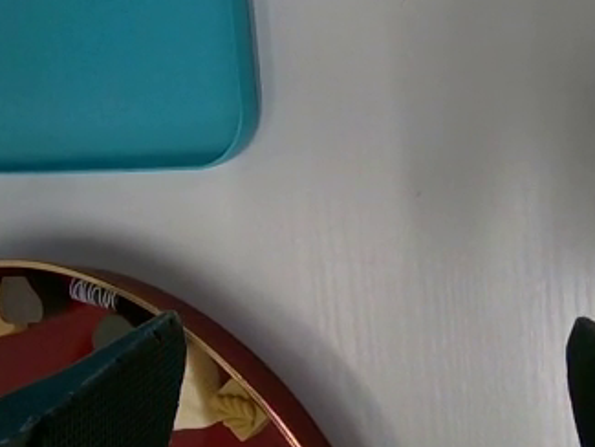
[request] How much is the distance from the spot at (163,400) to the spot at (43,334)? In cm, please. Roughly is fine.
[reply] 22
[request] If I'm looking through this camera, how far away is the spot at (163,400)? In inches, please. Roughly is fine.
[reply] 5
